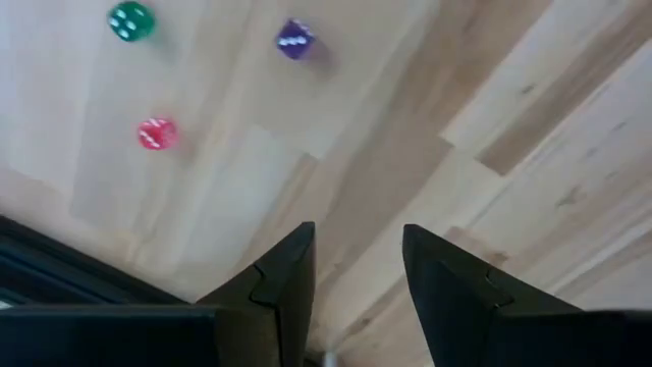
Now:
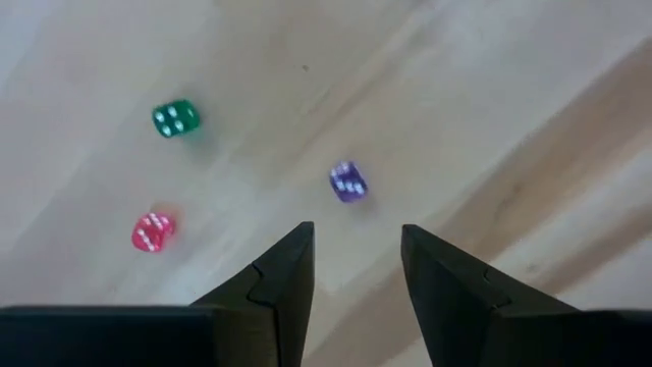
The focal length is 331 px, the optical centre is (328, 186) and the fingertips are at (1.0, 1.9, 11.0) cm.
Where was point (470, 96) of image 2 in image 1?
out of view
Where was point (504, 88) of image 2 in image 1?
out of view
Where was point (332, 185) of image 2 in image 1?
[278, 46]
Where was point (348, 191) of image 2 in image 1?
[291, 45]
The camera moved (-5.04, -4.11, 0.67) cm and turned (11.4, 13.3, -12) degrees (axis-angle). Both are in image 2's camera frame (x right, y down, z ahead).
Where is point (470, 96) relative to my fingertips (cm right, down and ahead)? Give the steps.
In image 1: out of view, so can't triangulate
Estimated depth ≈ 14.7 cm
Right of the camera = (x - centre x) * depth / focal length = (470 - 328) * 14.7 / 331 = 6.3 cm
Down from the camera = (y - centre y) * depth / focal length = (96 - 186) * 14.7 / 331 = -4.0 cm
From the fingertips = (right, down, depth) - fingertips = (6.3, -4.0, 14.7) - (1.0, 1.9, 11.0) = (5.3, -5.9, 3.7) cm
Between the fingers? no
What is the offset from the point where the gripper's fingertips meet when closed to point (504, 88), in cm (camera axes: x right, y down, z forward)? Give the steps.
In image 1: out of view, so can't triangulate
Estimated depth ≈ 14.6 cm
Right of the camera ≈ 7.9 cm
Down from the camera ≈ -4.4 cm
From the fingertips = (right, down, depth) - fingertips = (7.9, -4.4, 14.6) - (1.0, 1.9, 11.0) = (6.9, -6.3, 3.6) cm
Between the fingers? no
